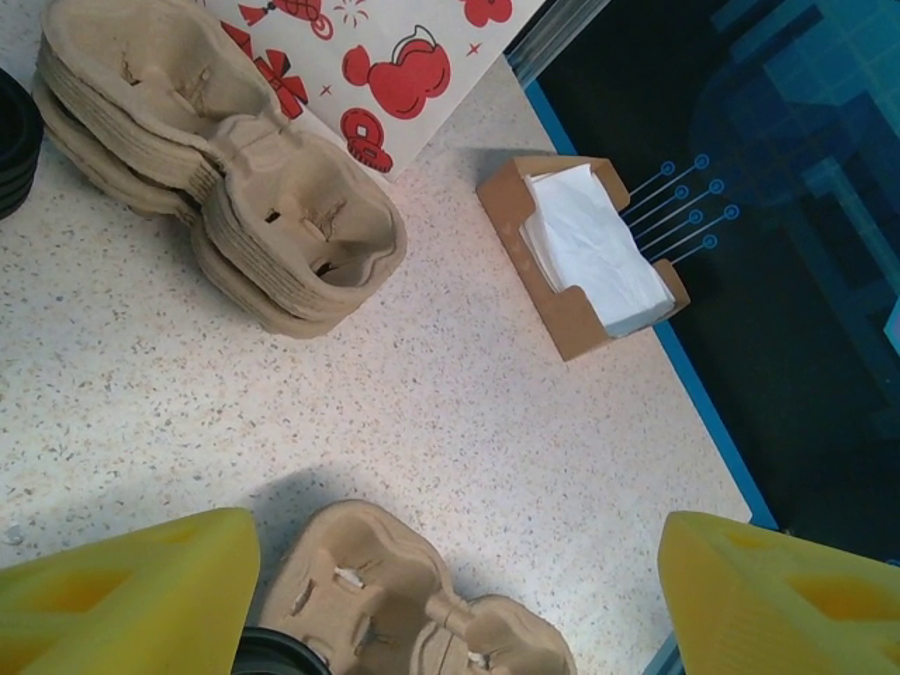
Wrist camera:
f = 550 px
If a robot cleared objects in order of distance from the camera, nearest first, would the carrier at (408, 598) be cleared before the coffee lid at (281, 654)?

no

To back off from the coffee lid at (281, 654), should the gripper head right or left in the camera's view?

right

